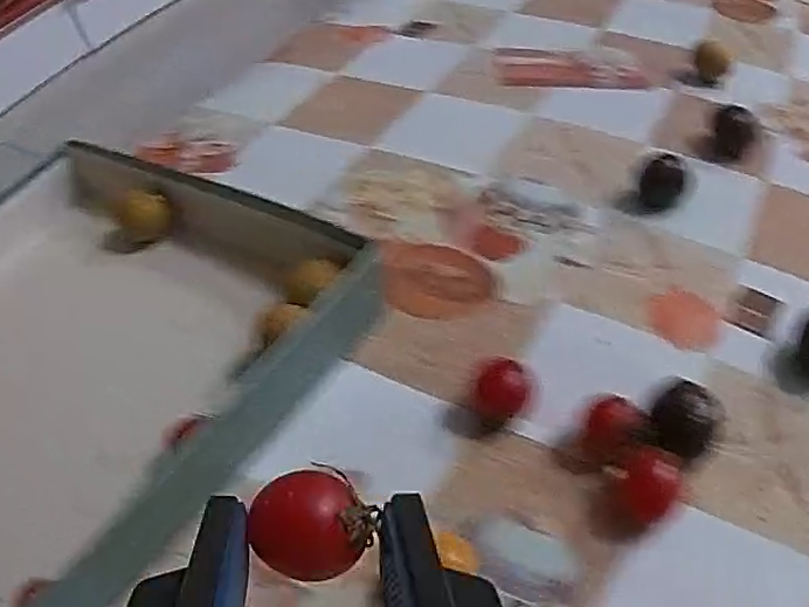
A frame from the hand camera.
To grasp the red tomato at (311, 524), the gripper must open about 2.0 cm.
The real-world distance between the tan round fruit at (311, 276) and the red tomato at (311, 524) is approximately 16.3 cm.
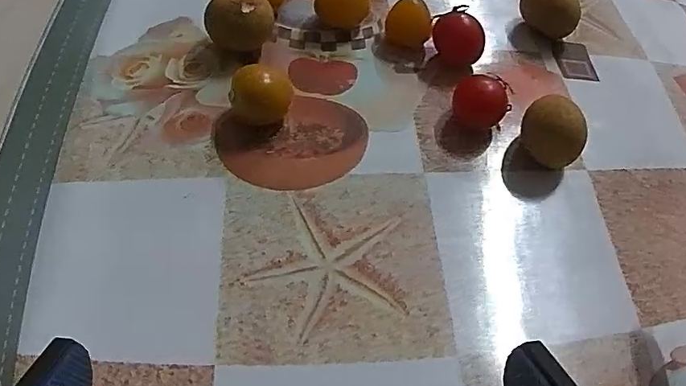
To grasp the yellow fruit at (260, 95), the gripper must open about 2.0 cm.
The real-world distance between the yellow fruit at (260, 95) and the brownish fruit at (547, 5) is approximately 13.0 cm.
